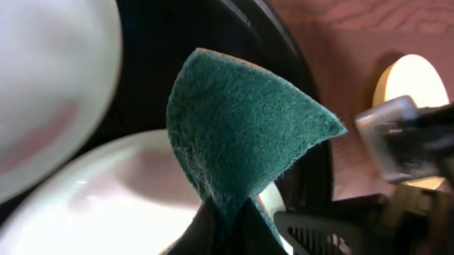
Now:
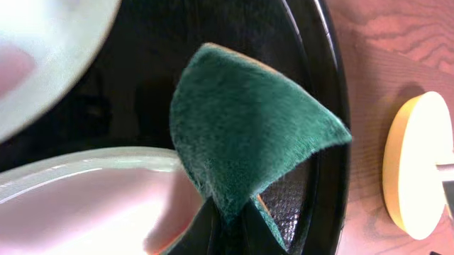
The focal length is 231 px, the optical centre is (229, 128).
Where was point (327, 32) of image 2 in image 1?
[283, 36]
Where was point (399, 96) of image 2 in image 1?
[378, 67]
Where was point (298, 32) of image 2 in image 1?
[261, 38]
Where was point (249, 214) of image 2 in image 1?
on the gripper
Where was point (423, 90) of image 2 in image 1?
[405, 55]
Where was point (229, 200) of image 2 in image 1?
moved
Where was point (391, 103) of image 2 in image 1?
[370, 74]
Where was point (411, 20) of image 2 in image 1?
out of view
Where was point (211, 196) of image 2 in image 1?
on the gripper
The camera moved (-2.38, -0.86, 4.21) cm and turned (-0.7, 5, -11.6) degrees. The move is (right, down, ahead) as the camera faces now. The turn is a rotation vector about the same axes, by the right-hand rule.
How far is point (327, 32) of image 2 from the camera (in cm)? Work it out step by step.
Match in image 1: (283, 36)
Lens distortion: small
With the camera's turn undone = (283, 36) rotated by (0.7, -5, 11.6) degrees = (280, 45)
Parallax in x = 280 - 327 = -47 px
Pixels from centre = 280 - 229 = 51 px
Depth = (focal length × move right - pixels from centre × move ahead) / parallax = (231 × (-2.38) - 51 × 4.21) / (-47) = (-549.78 - 214.71) / (-47) = -764.49 / (-47) = 16.3 cm
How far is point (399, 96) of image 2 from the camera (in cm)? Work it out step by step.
Match in image 1: (378, 67)
Lens distortion: small
With the camera's turn undone = (378, 67) rotated by (0.7, -5, 11.6) degrees = (360, 95)
Parallax in x = 360 - 399 = -39 px
Pixels from centre = 360 - 229 = 131 px
Depth = (focal length × move right - pixels from centre × move ahead) / parallax = (231 × (-2.38) - 131 × 4.21) / (-39) = (-549.78 - 551.51) / (-39) = -1101.29 / (-39) = 28.2 cm
